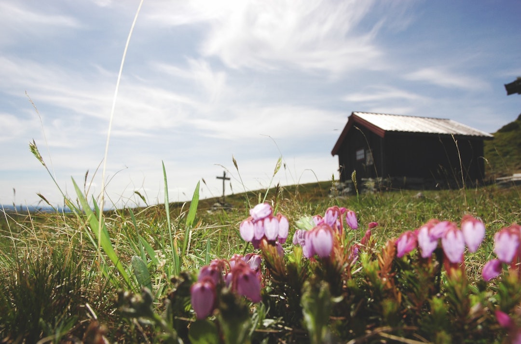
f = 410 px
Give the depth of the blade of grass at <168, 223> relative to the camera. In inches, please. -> 11.2 inches.
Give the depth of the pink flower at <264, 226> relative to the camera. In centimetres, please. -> 23.2 centimetres.
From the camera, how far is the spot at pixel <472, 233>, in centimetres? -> 21.5 centimetres.
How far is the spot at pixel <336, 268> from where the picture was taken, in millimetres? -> 228 millimetres.
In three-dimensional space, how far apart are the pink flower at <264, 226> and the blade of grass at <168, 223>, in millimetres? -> 84 millimetres.
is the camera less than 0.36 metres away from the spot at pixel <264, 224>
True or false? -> True.
